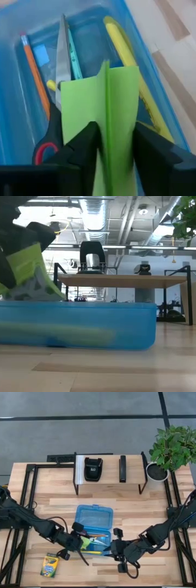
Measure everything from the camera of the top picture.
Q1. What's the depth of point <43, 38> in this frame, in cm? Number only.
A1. 20.8

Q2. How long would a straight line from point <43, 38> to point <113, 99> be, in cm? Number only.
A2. 15.5

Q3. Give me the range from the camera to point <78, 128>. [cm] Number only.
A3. 11.4

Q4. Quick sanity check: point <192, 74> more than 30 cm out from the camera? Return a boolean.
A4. False

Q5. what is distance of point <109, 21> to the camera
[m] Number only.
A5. 0.183

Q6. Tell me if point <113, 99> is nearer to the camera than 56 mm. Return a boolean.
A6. False

